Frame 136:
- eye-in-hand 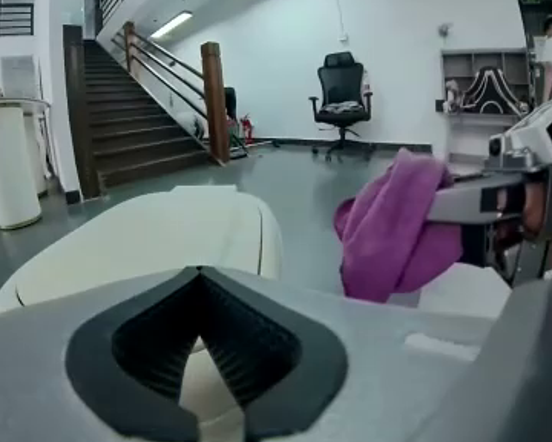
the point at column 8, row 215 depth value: 76.7 cm
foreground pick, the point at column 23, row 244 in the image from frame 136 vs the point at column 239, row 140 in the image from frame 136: The point at column 23, row 244 in the image from frame 136
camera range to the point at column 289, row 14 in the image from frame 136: 233.2 cm
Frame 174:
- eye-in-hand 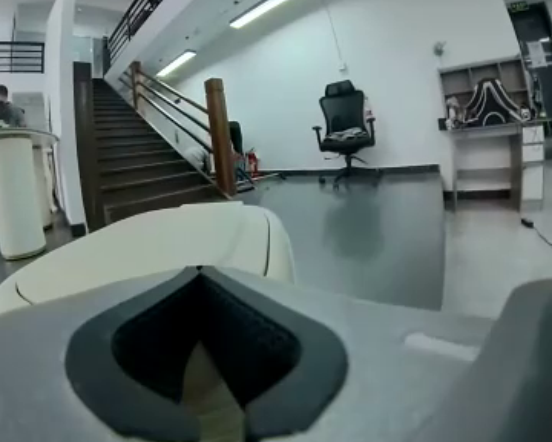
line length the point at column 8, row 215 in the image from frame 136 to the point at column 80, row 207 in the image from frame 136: 47.0 cm
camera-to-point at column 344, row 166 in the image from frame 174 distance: 292.4 cm
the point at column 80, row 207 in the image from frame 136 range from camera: 119.0 cm
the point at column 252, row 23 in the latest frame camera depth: 274.7 cm
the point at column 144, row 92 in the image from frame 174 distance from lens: 307.4 cm
